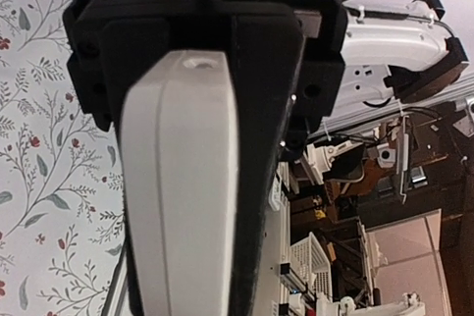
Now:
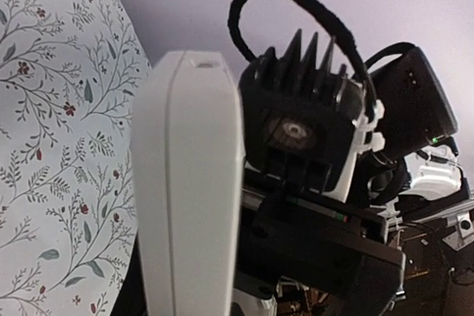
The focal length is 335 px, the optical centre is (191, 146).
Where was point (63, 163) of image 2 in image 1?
[2, 100]
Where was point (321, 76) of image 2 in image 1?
moved
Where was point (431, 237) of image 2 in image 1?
[441, 123]
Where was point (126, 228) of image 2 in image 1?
[89, 151]
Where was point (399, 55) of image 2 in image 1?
out of view
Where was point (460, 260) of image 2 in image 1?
[473, 148]
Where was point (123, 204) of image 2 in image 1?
[82, 127]
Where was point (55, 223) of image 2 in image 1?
[2, 164]
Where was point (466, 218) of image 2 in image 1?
out of view
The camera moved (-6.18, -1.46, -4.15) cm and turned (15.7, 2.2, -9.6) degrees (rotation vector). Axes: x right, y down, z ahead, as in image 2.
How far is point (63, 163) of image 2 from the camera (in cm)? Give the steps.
In image 1: (2, 100)
Lens distortion: too large to triangulate
Estimated depth ≈ 34.1 cm
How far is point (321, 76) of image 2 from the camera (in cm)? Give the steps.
In image 1: it moved, so can't triangulate
Estimated depth ≈ 8.1 cm
